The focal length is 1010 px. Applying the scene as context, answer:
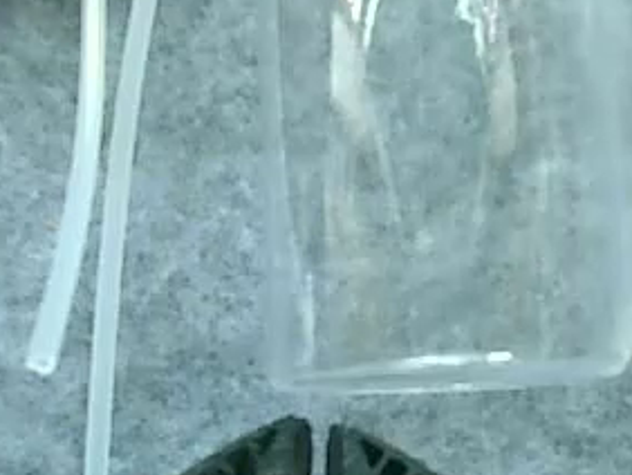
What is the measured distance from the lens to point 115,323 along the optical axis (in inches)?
5.59

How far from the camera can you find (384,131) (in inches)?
5.64

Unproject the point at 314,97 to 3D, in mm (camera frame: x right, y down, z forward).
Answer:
(0, -20, 145)

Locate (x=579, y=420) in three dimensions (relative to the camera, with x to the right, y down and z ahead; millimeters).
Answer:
(36, 25, 134)

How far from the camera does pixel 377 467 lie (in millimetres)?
115

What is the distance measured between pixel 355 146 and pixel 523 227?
26mm

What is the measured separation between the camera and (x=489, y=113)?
14.2 centimetres

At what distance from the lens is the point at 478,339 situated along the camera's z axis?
0.137m

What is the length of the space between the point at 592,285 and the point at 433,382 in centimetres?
2.6

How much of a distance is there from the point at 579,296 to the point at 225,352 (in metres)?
0.049

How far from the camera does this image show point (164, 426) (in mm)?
139

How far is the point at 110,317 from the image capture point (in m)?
0.142

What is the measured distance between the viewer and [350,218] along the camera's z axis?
0.142 m

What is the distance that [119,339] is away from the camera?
0.142 meters

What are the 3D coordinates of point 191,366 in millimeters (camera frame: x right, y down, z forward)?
(-17, 18, 140)

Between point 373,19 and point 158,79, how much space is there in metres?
0.032

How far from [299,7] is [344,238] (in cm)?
3.4

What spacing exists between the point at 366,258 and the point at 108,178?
0.038 meters
